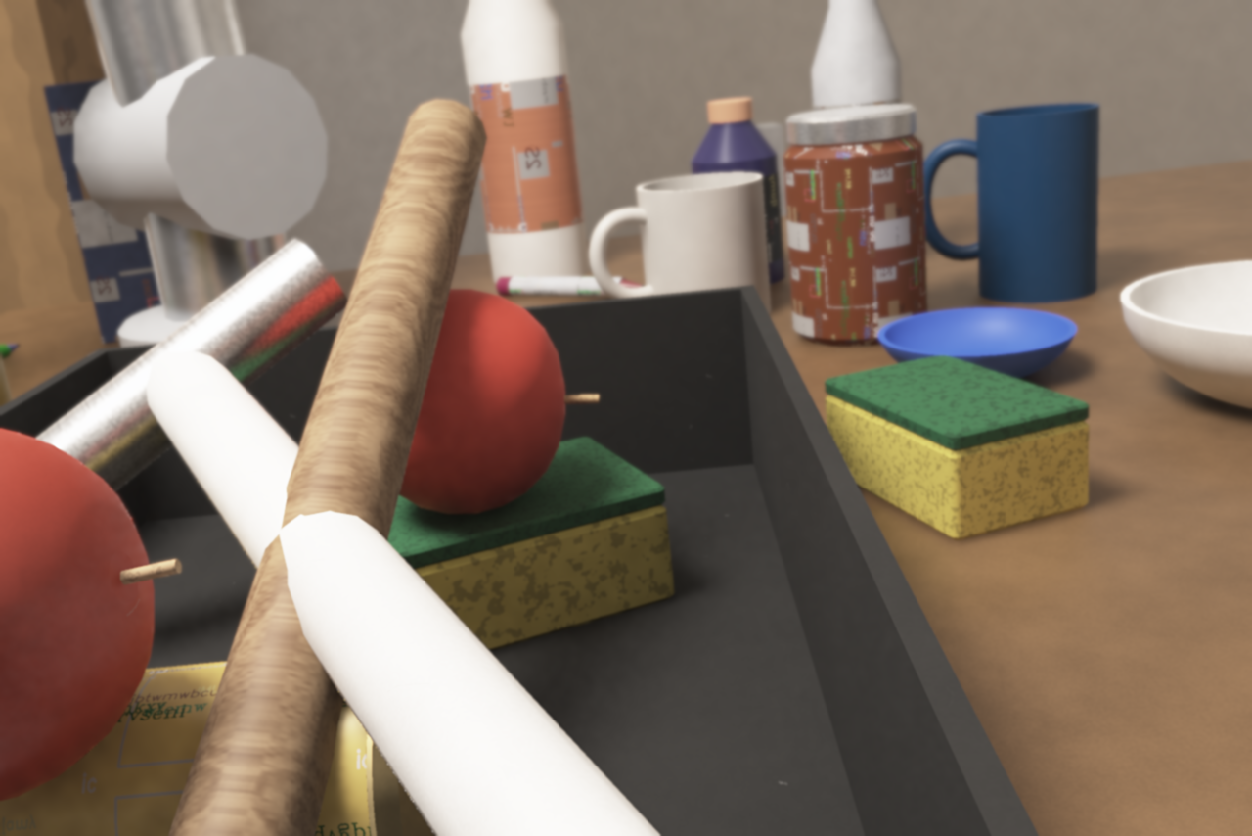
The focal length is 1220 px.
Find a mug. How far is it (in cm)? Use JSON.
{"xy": [693, 236], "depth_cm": 71.7}
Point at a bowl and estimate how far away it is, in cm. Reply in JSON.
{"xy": [982, 338], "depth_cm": 61.8}
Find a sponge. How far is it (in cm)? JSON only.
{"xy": [961, 443], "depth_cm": 39.6}
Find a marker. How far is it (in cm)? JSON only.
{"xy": [556, 286], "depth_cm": 86.4}
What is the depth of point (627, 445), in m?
0.489
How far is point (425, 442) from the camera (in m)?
0.330
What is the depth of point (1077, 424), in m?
0.413
